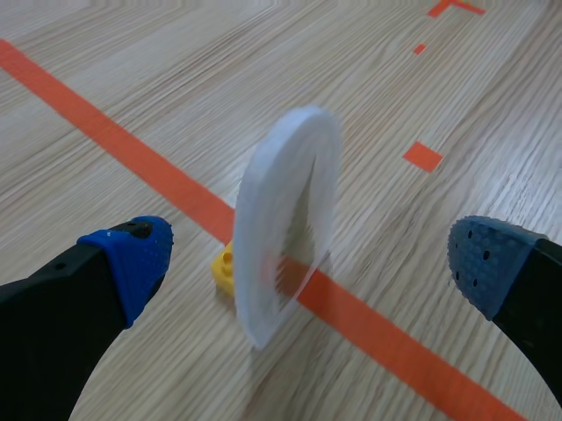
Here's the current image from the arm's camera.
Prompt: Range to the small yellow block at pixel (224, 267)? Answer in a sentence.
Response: I'd estimate 6.5 inches.

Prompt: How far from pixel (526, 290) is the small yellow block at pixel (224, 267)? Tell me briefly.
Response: Looks like 4.8 inches.

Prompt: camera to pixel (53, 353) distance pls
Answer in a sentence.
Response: I'd estimate 2.7 inches.

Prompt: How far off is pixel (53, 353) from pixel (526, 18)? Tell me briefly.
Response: Straight line: 16.2 inches.

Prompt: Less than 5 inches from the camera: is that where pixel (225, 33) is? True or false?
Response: false

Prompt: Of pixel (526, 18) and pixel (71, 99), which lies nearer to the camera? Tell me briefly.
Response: Going with pixel (71, 99).

